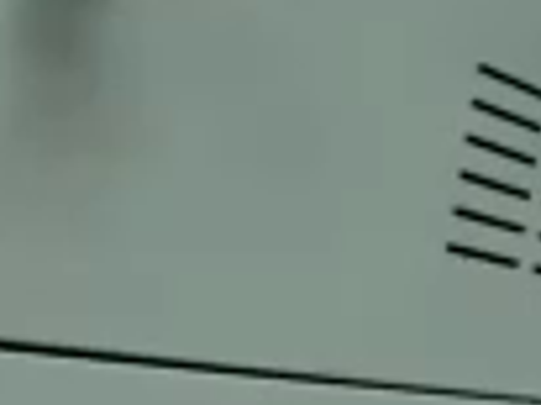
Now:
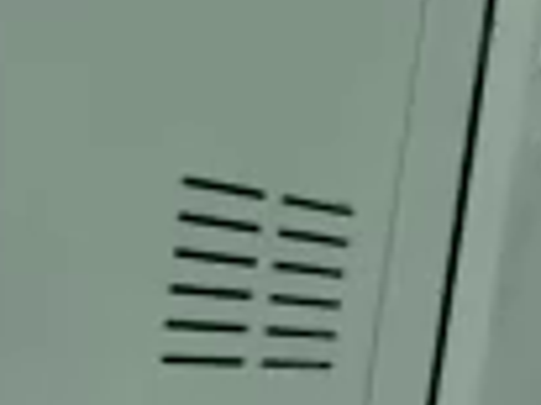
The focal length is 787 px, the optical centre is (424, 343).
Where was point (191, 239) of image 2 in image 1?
[481, 127]
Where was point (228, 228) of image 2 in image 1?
[513, 123]
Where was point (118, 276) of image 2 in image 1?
[410, 152]
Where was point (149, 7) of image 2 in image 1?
out of view
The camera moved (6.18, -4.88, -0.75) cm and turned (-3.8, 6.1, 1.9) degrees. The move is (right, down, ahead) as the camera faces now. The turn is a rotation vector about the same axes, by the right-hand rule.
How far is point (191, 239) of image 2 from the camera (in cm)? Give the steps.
Match in image 1: (481, 127)
Lens distortion: too large to triangulate
Depth by eye ~ 23.8 cm
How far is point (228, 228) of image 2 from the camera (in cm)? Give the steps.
Match in image 1: (513, 123)
Lens distortion: small
Without the rotation = (513, 123) rotated by (3.8, -6.1, -1.9) degrees = (421, 66)
Shift in x = 421 - 228 = 193 px
Pixels from centre = 421 - 424 = -3 px
Depth = (focal length * move right - pixels from centre * move ahead) / shift = (787 * 6.18 - (-3) * (-0.75)) / 193 = (4863.66 - 2.25) / 193 = 4861.41 / 193 = 25.2 cm
